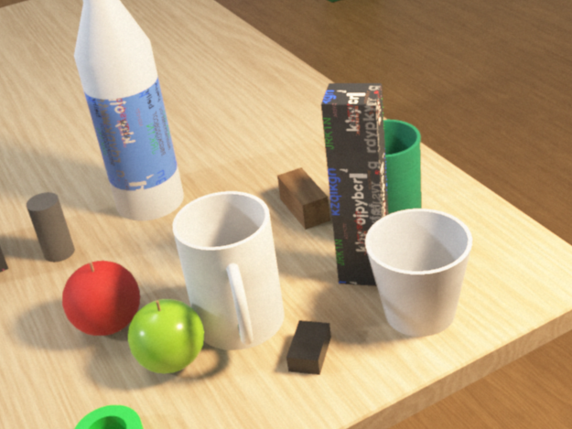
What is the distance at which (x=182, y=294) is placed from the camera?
0.824 metres

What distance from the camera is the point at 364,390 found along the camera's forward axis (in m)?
0.699

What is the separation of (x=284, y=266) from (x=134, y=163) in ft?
0.632

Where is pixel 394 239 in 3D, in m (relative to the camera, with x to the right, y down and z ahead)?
(0.097, 0.022, 0.759)

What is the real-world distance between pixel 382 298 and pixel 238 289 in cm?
13.7

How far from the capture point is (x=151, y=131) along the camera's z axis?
2.876 feet

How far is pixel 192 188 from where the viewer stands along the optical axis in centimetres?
97.1

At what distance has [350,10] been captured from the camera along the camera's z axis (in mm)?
2908

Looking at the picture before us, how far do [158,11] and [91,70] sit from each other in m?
0.619

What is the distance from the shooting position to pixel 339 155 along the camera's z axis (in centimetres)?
72.2

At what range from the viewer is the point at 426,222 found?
75.4 centimetres

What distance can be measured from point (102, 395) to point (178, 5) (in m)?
0.861

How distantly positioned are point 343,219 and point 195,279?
14.4 cm

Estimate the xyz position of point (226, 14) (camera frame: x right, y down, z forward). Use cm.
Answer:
(-9.6, -32.3, 137.5)

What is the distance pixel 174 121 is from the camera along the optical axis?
110.5cm

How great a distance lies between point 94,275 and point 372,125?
0.278 meters

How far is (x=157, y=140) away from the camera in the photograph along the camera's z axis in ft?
2.911

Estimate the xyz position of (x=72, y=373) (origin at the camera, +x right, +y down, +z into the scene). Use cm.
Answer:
(-18.7, 14.0, 75.3)
